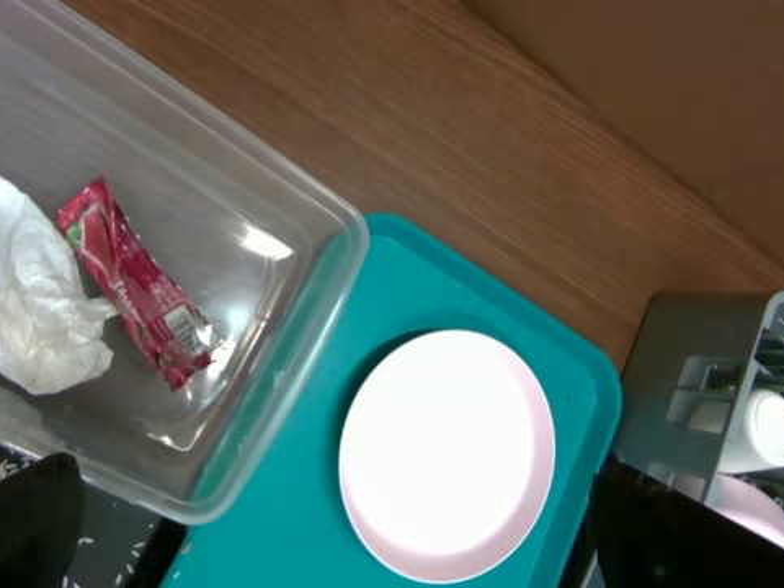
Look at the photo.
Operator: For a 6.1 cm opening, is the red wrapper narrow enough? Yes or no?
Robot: yes
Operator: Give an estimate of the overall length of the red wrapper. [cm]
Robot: ~12.8 cm
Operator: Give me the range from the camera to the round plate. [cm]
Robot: ~41.5 cm
